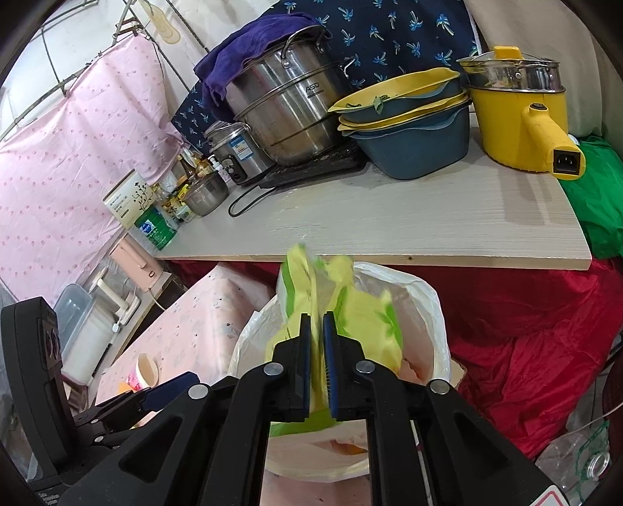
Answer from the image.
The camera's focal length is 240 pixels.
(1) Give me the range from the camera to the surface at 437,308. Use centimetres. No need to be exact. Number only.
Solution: 19
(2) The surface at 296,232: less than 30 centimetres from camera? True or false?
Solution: false
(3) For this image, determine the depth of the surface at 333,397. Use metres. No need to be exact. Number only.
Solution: 0.07
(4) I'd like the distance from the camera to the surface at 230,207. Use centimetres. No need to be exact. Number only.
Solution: 69
